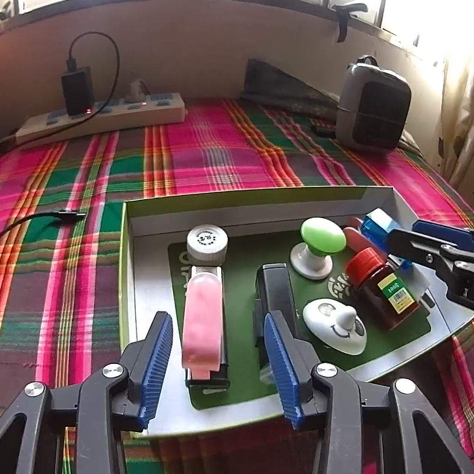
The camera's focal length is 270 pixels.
Query: Which horizontal direction does the box at 262,222 take toward the brown bottle in this image, right or left? Format: JSON
Result: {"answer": "right"}
Query: Quick one: the white round cap at 206,240 wider than 6 cm? Format: JSON
Result: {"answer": false}
Query: To get to the beige power strip, must the brown bottle move right or left in the picture? Format: JSON
Result: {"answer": "left"}
Query: camera-relative depth of the beige power strip versus the brown bottle: farther or closer? Format: JSON
Result: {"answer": "farther"}
Query: Up or down: where is the beige power strip in the image relative to the brown bottle? Format: JSON
Result: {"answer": "up"}
Query: In this wrist-camera image, is the beige power strip farther from the camera than the box at 262,222 or closer to it? Format: JSON
Result: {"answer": "farther"}
